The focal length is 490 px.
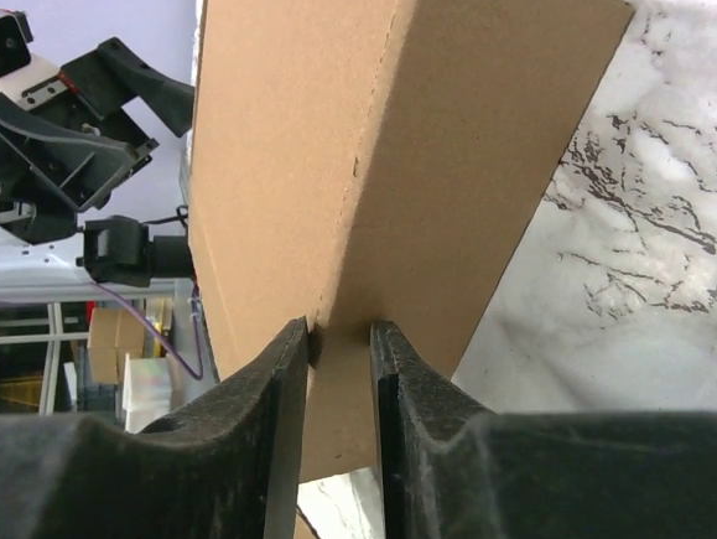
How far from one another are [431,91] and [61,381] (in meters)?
3.026

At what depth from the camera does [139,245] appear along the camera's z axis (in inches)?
25.96

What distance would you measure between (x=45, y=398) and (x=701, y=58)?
3.003 meters

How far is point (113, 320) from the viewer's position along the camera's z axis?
1.015m

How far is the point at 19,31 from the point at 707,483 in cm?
50.3

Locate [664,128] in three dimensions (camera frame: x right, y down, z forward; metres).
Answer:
(0.072, -0.033, 0.112)

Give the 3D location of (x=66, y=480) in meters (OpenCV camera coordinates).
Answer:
(-0.020, 0.014, 0.033)

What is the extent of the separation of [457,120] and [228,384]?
0.256 ft

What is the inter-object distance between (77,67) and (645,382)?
0.485 metres

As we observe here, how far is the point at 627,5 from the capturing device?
0.382 feet

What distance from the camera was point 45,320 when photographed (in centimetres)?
277.4

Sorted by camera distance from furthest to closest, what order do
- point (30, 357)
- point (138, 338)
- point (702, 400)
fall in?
1. point (30, 357)
2. point (138, 338)
3. point (702, 400)

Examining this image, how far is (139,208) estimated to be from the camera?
94.9cm

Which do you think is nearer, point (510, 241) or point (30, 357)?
point (510, 241)

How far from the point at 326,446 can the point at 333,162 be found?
0.102 m

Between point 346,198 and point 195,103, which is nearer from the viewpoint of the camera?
point 346,198

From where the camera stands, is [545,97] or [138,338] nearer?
[545,97]

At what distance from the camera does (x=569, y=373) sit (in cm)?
13.8

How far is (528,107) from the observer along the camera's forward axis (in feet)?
0.396

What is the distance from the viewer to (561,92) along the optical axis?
0.122m

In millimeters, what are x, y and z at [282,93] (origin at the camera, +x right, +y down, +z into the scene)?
(-26, -61, 168)

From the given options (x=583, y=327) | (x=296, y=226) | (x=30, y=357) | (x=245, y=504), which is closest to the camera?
(x=245, y=504)

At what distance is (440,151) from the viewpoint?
118 millimetres
